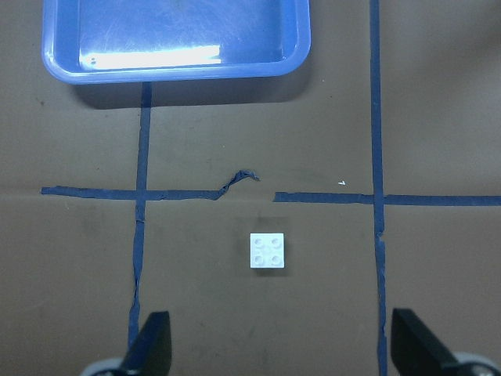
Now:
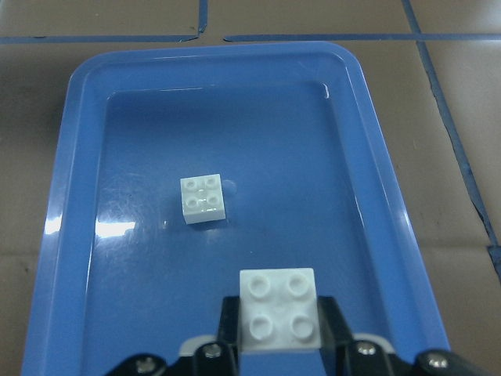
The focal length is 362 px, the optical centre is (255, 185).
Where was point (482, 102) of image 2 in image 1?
out of view
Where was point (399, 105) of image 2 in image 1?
out of view
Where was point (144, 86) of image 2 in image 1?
out of view
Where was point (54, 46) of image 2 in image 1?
out of view
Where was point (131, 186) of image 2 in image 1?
out of view
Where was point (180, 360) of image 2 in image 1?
on the gripper
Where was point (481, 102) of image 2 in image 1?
out of view
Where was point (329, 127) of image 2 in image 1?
out of view
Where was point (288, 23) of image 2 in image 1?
out of view
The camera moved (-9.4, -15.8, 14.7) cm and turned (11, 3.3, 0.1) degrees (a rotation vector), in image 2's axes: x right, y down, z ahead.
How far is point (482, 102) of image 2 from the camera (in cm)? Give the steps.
In image 1: out of view, so can't triangulate
Estimated depth ~ 35.9 cm
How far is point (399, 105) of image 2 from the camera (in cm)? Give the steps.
In image 1: out of view, so can't triangulate
Estimated depth ~ 35.6 cm
